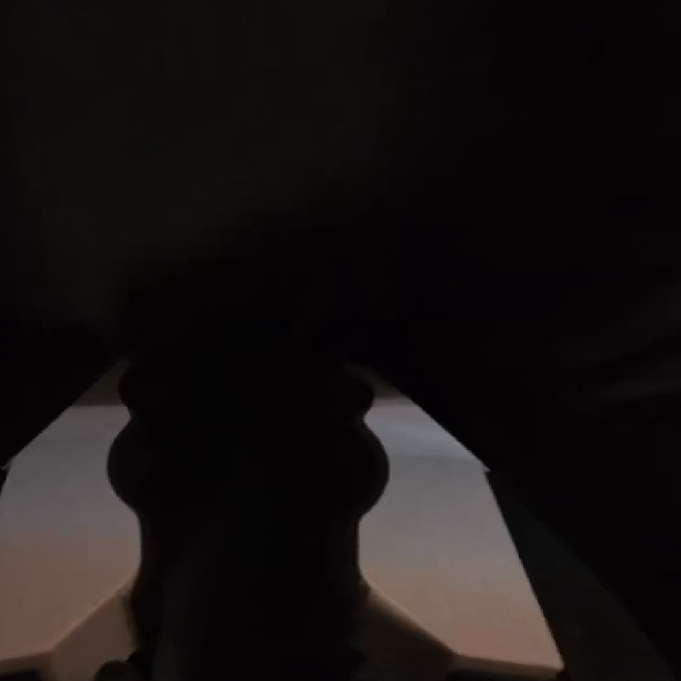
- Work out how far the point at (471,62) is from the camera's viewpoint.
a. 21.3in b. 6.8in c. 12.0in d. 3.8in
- d.
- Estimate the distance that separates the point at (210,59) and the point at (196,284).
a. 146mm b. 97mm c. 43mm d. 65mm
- c.
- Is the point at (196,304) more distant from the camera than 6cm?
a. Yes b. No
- a.
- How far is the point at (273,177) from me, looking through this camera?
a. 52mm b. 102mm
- b.
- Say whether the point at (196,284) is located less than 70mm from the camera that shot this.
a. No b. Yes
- a.
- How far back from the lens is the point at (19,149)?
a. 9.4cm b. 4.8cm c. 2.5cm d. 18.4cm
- a.
